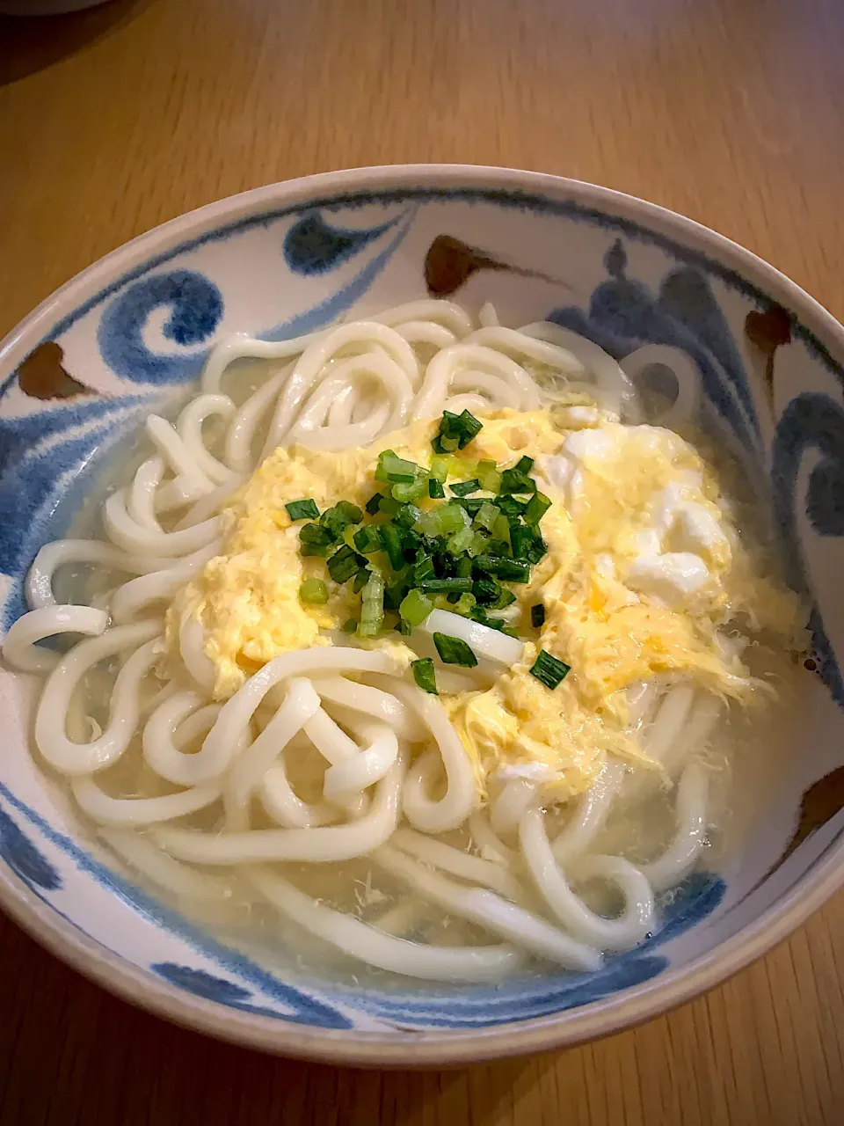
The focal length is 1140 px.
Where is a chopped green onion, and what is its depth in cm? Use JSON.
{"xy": [372, 606], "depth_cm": 24.9}
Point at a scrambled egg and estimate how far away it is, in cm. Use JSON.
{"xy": [591, 584], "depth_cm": 25.6}
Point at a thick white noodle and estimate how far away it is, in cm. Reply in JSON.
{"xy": [386, 943], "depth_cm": 22.8}
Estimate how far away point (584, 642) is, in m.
0.249
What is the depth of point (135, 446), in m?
0.299
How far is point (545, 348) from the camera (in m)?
0.302
